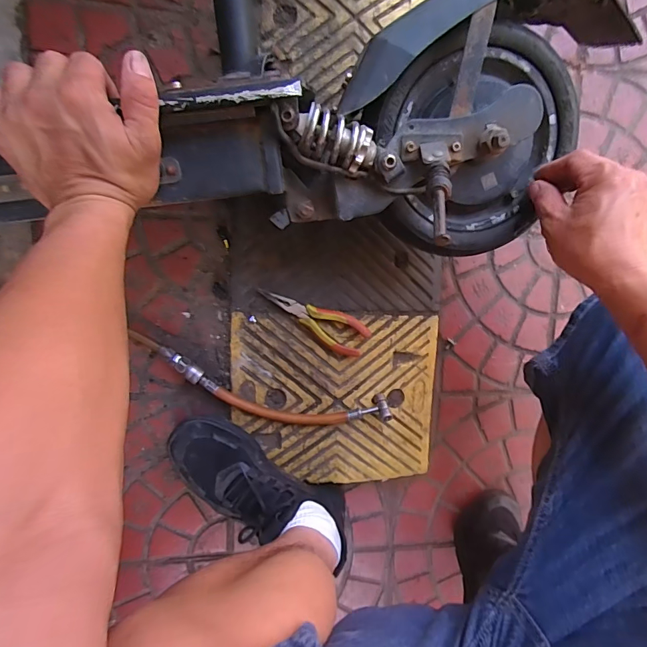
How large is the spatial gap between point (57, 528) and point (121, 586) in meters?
0.513

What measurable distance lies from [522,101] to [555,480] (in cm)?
36.9

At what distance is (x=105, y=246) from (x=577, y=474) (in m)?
0.449

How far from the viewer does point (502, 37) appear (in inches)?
15.06

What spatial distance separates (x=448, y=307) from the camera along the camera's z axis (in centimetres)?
60.2

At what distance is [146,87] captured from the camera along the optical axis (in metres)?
0.304

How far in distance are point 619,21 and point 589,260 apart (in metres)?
0.245

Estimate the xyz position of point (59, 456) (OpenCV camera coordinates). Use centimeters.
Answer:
(-11.3, 5.7, 17.0)

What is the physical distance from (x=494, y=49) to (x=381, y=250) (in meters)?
0.250

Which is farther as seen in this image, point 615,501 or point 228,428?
point 228,428

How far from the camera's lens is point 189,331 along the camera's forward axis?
55.3 centimetres

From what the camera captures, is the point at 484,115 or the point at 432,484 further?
the point at 432,484

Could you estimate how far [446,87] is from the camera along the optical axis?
0.401 metres

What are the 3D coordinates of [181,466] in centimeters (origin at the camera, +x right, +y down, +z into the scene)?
(-18.5, 18.7, 51.7)

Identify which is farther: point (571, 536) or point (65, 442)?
point (571, 536)

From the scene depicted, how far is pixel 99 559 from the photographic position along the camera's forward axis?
160 millimetres

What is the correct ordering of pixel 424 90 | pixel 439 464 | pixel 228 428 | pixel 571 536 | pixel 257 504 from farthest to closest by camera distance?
1. pixel 439 464
2. pixel 228 428
3. pixel 257 504
4. pixel 424 90
5. pixel 571 536

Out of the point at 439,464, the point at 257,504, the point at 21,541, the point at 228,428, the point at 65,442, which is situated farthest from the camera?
the point at 439,464

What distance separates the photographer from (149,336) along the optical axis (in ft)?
1.757

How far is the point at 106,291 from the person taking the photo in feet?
0.827

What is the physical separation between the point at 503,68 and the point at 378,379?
390 millimetres

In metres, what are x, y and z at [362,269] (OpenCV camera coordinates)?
(0.054, -0.075, 0.548)

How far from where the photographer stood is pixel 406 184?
0.390 m
